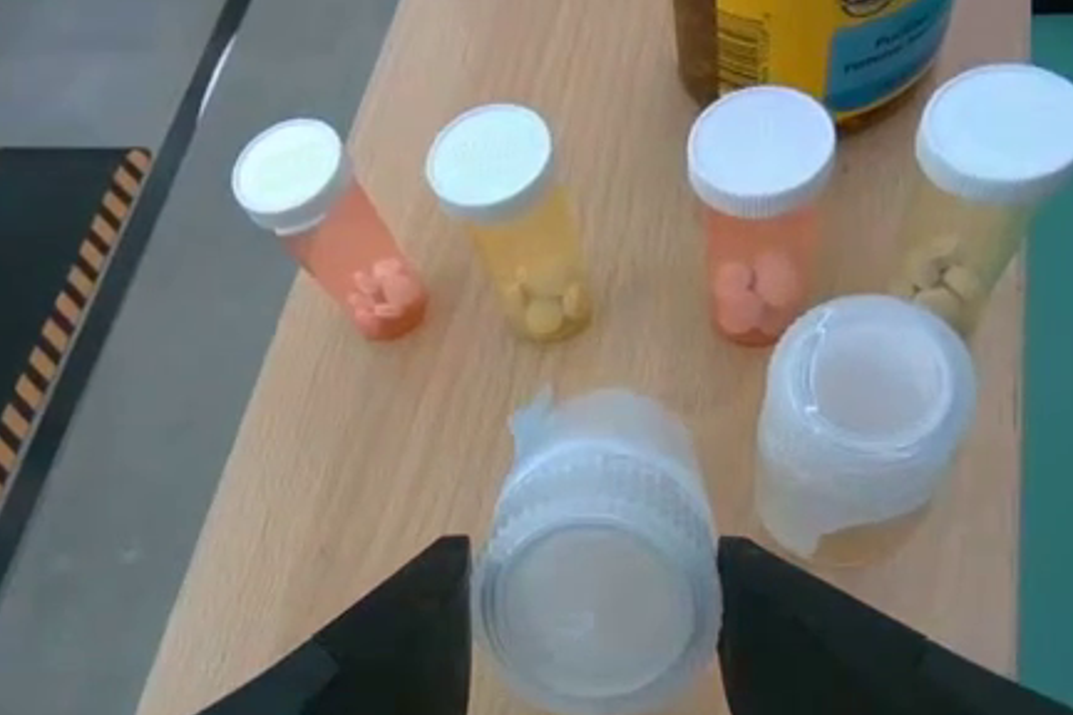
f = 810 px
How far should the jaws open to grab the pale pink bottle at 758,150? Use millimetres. I'd put it at 21 millimetres.
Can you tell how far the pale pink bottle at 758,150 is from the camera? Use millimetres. Maybe 146 millimetres.
